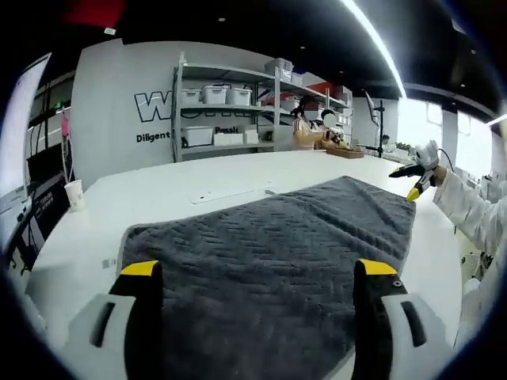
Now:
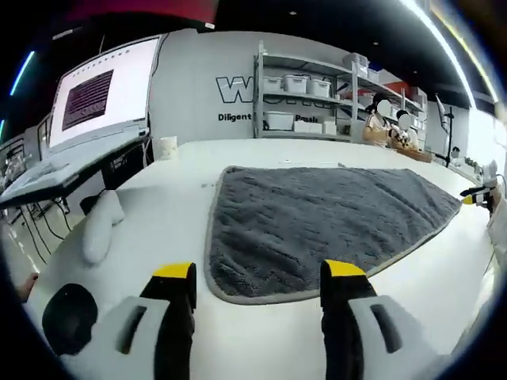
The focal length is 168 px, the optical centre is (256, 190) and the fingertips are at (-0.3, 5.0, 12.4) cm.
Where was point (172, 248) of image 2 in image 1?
out of view
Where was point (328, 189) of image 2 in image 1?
[257, 247]
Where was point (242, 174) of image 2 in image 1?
[145, 239]
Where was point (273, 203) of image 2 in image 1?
[186, 297]
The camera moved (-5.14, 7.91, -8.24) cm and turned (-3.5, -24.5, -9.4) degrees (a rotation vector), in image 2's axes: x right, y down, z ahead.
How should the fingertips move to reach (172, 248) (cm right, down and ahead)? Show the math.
Same point in image 1: out of view, so can't triangulate
Depth: about 16.5 cm
Right of the camera: about -9.6 cm
Down from the camera: about 6.7 cm
Offset = (right, down, depth) - fingertips = (-9.6, 6.7, 16.5) - (-0.3, 5.0, 12.4) = (-9.3, 1.7, 4.1) cm
Is that point where the fingertips would close? no
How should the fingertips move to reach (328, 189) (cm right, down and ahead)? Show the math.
Same point in image 1: (257, 247)
Lens distortion: small
With the camera's turn undone = (257, 247) rotated by (3.5, 24.5, 9.4) degrees = (323, 246)
Parallax in y = 246 - 189 = 57 px
Pixels from centre = 246 - 190 = 56 px
Depth = (focal length * move down - pixels from centre * move ahead) / parallax = (168 * 7.91 - 56 * (-8.24)) / 57 = (1328.88 - (-461.44)) / 57 = 1790.32 / 57 = 31.4 cm
Right of the camera: about 14.3 cm
Down from the camera: about -0.1 cm
Offset = (right, down, depth) - fingertips = (14.3, -0.1, 31.4) - (-0.3, 5.0, 12.4) = (14.6, -5.1, 19.0) cm
Is that point where the fingertips would close? no
